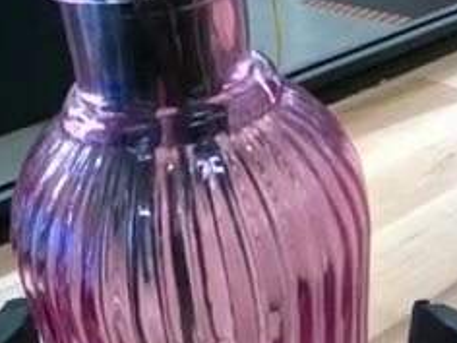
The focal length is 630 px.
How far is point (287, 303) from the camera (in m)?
0.10
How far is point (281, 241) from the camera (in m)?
0.09
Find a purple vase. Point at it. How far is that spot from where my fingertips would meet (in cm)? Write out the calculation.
Where the fingertips would meet: at (230, 329), depth ≈ 11.0 cm
Purple vase: at (190, 212), depth ≈ 9.1 cm
Forward = object depth − fingertip depth = 9.1 − 11.0 = -1.9 cm
Right of the fingertips ≈ -0.7 cm
Down from the fingertips ≈ -2.0 cm
Straight-line distance = √(forward² + right² + down²) = √((-1.9)² + (-0.7)² + (-2.0)²) = 2.8 cm
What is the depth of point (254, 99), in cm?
9.7
